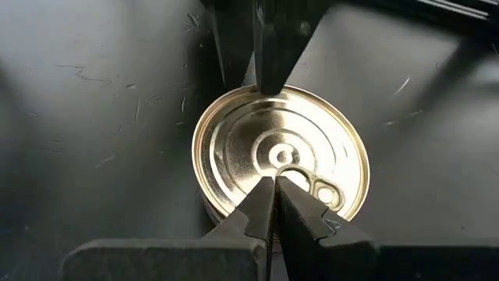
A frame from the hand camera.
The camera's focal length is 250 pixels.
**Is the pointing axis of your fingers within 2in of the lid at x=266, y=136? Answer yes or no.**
Yes

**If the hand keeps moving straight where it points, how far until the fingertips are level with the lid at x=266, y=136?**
In the gripper's forward direction, the gap from the tips to the lid at x=266, y=136 measures 21mm.

